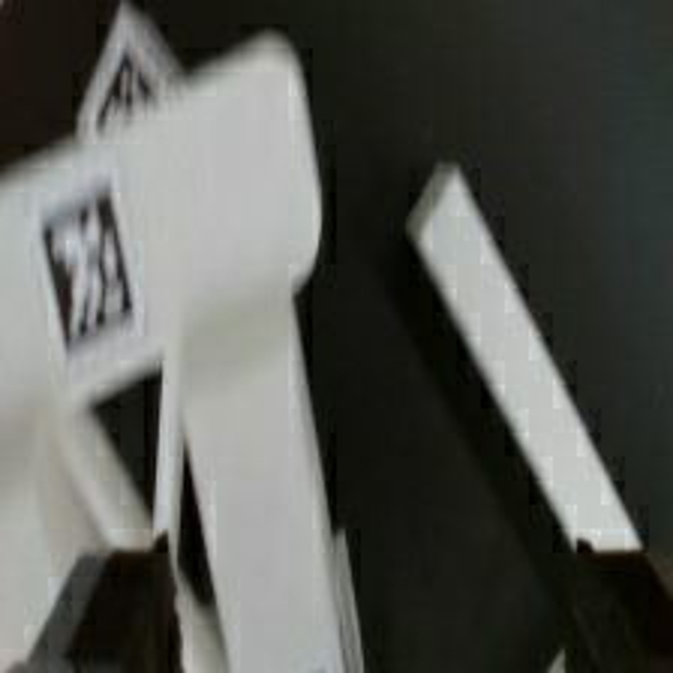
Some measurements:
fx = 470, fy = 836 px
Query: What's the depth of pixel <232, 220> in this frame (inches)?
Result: 5.1 in.
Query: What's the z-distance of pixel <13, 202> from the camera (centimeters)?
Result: I'd say 12.7 cm.
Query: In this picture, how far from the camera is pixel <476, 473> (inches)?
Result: 9.3 in, roughly.
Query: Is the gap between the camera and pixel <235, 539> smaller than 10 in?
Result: Yes.
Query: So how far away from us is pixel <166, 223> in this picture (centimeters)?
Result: About 13.0 cm.
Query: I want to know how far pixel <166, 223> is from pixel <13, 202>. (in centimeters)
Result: My estimate is 4.0 cm.
